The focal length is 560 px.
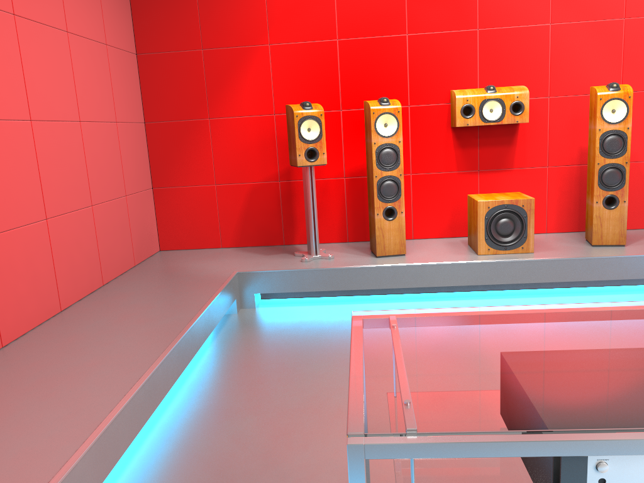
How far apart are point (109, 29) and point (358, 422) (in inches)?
144

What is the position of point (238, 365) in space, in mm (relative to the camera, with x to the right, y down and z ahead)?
(-413, 615, 2761)

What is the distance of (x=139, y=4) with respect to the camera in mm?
4076

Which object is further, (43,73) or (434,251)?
(434,251)

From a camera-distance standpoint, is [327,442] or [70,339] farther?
[70,339]

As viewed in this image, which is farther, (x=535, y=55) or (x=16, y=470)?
(x=535, y=55)

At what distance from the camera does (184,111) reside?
13.8 ft

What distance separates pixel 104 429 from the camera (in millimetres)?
1734

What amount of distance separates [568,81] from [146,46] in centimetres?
308

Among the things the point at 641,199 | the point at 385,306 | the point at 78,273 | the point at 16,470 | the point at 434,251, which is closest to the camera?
the point at 16,470

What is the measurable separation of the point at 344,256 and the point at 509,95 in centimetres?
158

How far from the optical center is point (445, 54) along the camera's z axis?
400cm

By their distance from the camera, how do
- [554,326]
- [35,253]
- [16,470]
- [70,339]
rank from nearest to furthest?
1. [554,326]
2. [16,470]
3. [70,339]
4. [35,253]

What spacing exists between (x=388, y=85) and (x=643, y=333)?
10.7 ft

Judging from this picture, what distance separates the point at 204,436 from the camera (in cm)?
213

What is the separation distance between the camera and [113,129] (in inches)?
146

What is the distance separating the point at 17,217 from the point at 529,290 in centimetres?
303

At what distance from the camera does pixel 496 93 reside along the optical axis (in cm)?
382

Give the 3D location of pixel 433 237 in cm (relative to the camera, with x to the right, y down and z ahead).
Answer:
(85, -3, 428)

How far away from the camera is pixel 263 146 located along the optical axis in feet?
13.9

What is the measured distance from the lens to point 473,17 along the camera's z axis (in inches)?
155

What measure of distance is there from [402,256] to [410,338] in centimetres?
263

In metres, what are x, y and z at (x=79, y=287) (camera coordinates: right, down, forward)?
(-1.38, 0.26, 3.18)
